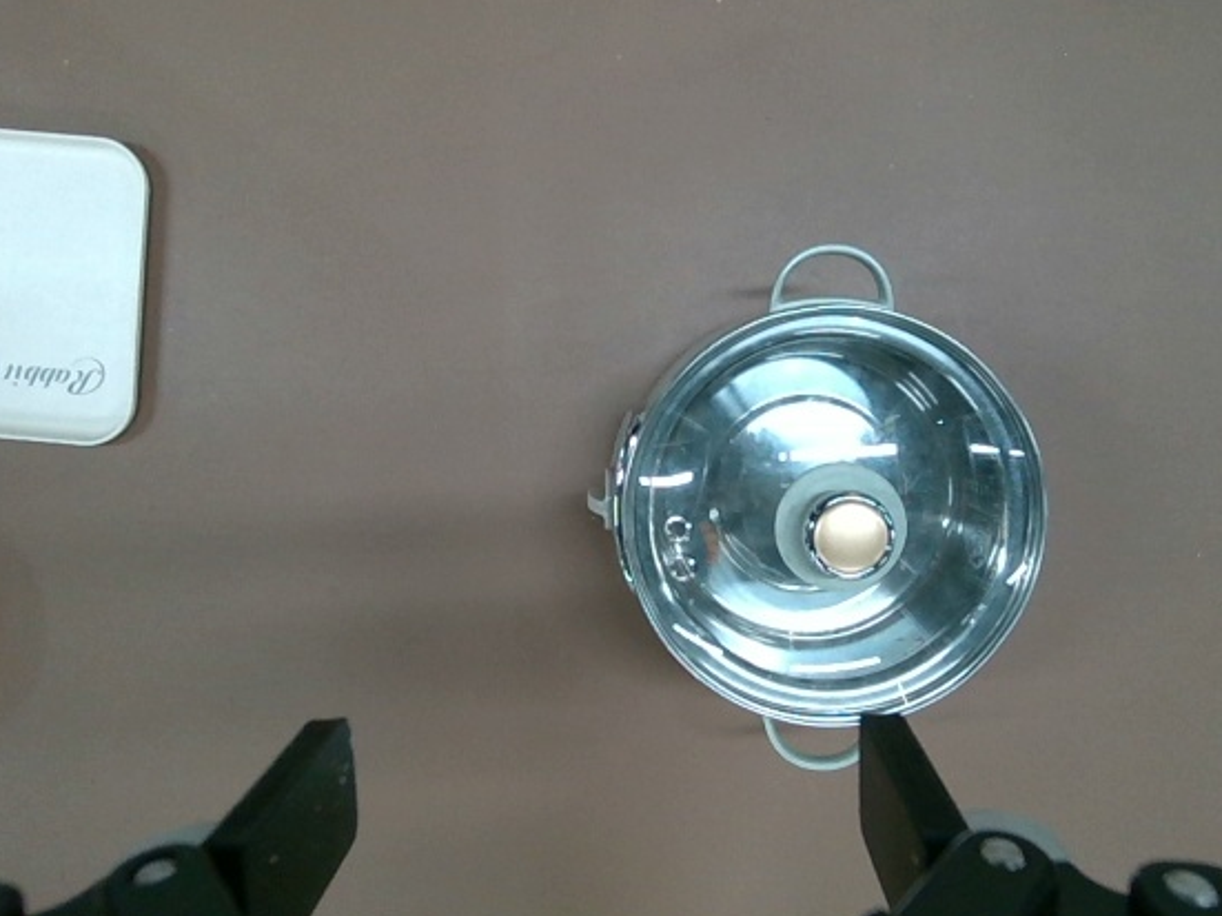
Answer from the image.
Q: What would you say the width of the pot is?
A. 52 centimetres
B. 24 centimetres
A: B
